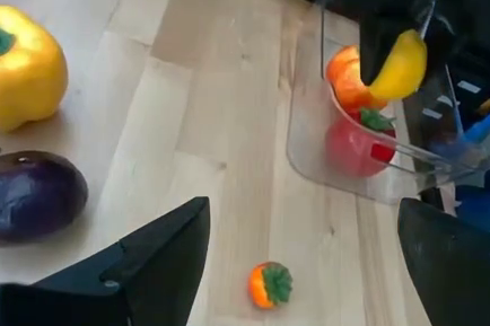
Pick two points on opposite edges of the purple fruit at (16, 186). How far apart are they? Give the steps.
True size ≈ 5.5 cm
Edges: (10, 155), (29, 242)
Size in the image = √((29 - 10)² + (242 - 155)²) = 89 px
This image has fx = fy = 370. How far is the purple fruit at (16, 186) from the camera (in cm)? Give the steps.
Distance = focal length · true size / size in the image = 370 · 5.5 / 89 = 22.9 cm
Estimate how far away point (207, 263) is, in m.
0.286
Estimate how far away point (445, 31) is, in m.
0.273
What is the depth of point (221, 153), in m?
0.342
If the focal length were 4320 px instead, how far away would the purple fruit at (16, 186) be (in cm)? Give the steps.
Distance = focal length · true size / size in the image = 4320 · 5.5 / 89 = 267.0 cm
